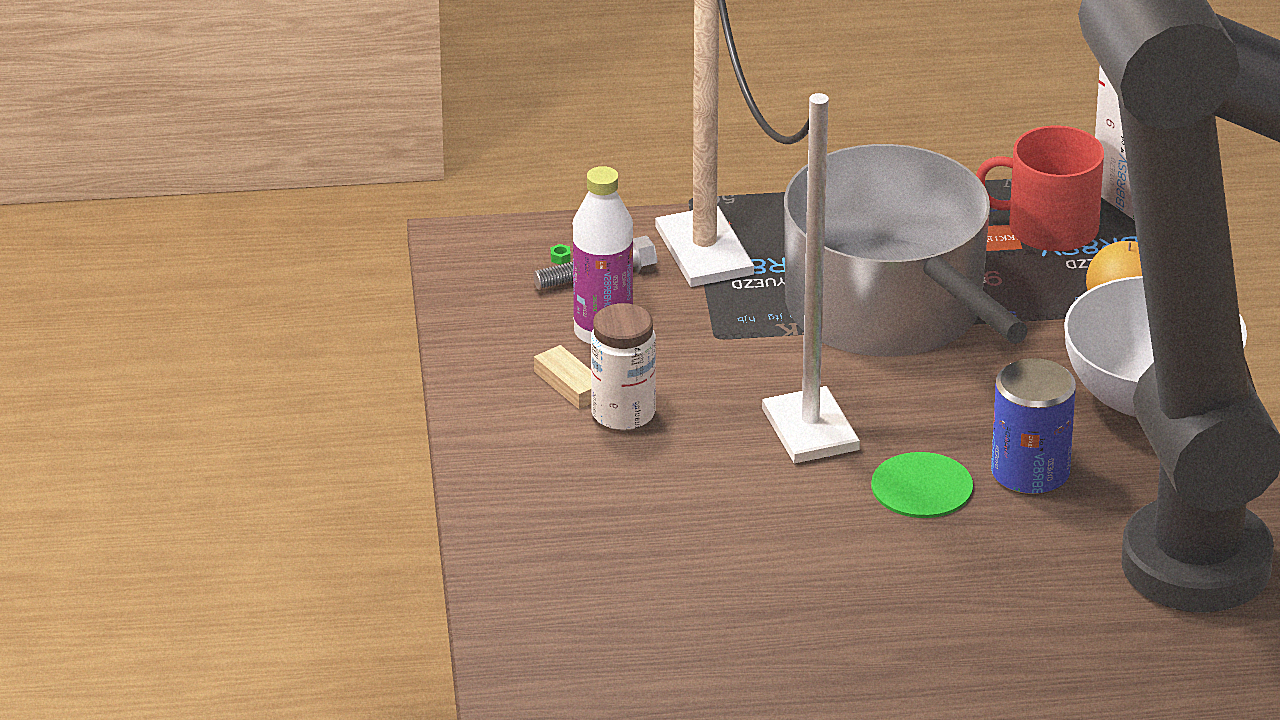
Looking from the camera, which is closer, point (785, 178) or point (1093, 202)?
point (1093, 202)

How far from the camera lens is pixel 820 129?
447.4 cm

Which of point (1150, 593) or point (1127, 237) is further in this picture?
point (1127, 237)

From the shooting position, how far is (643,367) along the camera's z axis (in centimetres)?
464.9

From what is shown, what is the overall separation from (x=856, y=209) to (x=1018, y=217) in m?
0.163

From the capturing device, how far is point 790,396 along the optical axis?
15.454ft

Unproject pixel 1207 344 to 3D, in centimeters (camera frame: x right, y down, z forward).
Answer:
(49.7, -1.4, 432.1)

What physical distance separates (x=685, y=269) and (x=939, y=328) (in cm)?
27.0

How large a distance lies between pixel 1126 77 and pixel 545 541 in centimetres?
78.2

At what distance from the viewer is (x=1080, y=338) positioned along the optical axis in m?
4.742

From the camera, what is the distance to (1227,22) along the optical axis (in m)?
4.150

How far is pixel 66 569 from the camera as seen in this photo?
554.4 centimetres

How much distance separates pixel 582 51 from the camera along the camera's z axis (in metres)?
6.390

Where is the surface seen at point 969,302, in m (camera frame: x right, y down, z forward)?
(0.310, -0.054, 4.648)

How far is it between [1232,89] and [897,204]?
2.667 feet

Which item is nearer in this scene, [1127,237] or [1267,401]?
[1127,237]

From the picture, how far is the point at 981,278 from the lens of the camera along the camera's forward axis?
189.48 inches
